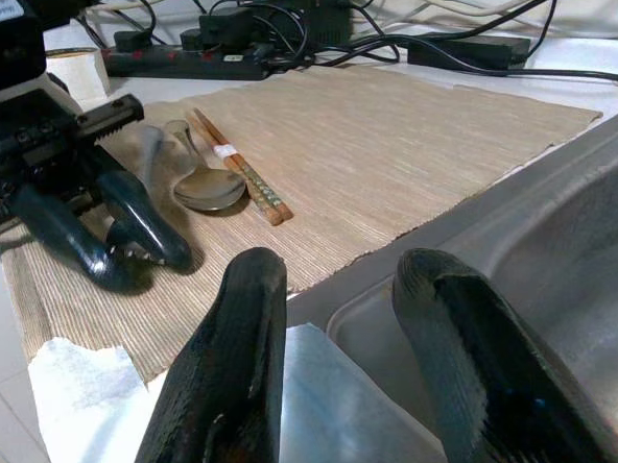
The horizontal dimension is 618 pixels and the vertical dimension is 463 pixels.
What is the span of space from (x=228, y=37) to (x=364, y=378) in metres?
0.48

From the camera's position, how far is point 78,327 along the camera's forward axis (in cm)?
16.4

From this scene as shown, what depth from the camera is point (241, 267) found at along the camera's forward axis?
0.09 metres

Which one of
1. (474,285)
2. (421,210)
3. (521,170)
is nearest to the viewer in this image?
(474,285)

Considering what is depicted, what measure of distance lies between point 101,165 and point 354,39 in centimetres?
56.5

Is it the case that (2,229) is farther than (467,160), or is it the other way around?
(467,160)

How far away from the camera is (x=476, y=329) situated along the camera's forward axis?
0.227ft

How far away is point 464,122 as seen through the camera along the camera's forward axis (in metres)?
0.35

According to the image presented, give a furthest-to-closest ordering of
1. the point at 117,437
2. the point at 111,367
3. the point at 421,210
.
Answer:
the point at 421,210 → the point at 111,367 → the point at 117,437

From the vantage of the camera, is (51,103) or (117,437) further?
(51,103)

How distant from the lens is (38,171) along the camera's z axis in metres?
0.19

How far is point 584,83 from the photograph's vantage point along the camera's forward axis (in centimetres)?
42.8

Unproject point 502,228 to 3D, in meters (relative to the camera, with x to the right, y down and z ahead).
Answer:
(0.101, -0.001, 0.219)

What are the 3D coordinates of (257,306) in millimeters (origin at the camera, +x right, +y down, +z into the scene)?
(-9, 13, 75)

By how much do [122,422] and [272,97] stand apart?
1.225ft

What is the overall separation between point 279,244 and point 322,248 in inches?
0.85

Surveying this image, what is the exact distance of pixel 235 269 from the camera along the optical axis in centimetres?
9.2

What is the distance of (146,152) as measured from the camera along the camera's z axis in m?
0.31

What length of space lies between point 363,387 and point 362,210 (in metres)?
0.12

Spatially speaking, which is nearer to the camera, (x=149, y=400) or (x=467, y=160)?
(x=149, y=400)

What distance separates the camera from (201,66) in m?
0.53

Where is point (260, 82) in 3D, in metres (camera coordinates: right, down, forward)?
(-0.059, -0.178, 0.502)

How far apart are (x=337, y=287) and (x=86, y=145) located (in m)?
0.14
